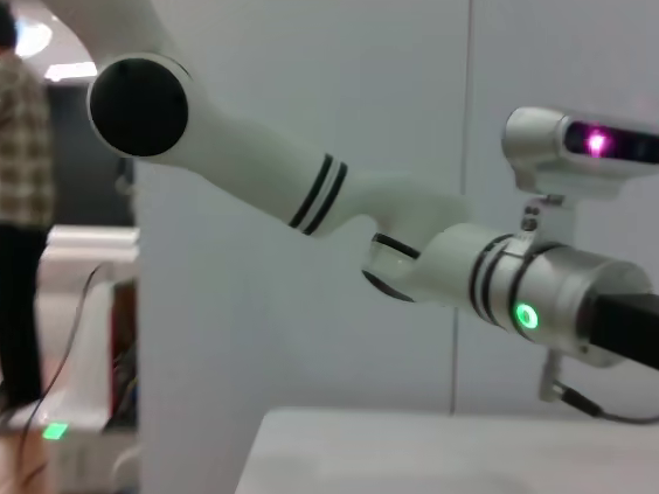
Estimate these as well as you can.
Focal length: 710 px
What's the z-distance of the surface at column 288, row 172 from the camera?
48.4 centimetres

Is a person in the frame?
yes

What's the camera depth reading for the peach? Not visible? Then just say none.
none

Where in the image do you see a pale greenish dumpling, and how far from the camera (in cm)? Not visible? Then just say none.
none

